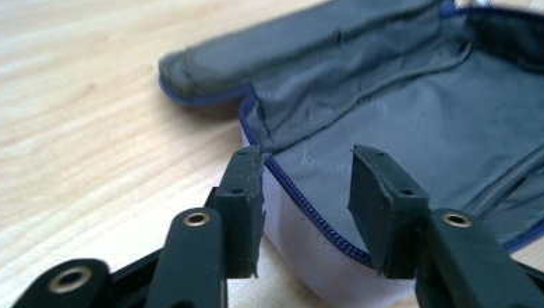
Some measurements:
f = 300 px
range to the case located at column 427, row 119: 17.8 cm.
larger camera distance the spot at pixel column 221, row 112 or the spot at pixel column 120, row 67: The spot at pixel column 120, row 67.
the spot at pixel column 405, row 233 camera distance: 7.0 cm.
